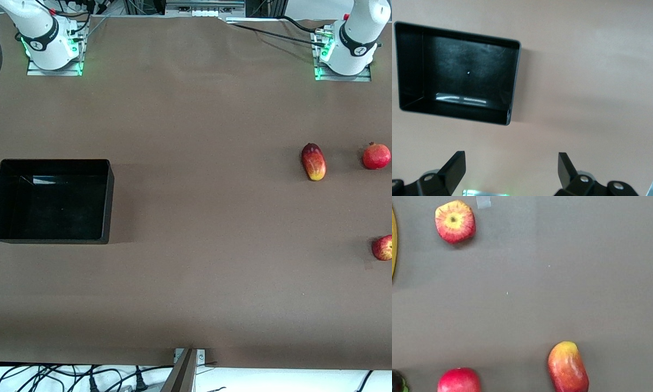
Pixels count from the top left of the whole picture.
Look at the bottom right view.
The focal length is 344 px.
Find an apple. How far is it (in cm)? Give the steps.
Location: (455, 222)
Opposite edges: (448, 202), (461, 241)
Size in pixels = √((461 - 448)² + (241 - 202)²) = 41 px
True size ≈ 6.4 cm
Distance = focal length × true size / size in pixels = 344 × 6.4 / 41 = 53.7 cm
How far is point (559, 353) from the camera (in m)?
0.607
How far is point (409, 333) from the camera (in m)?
0.632
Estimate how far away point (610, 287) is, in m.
0.625
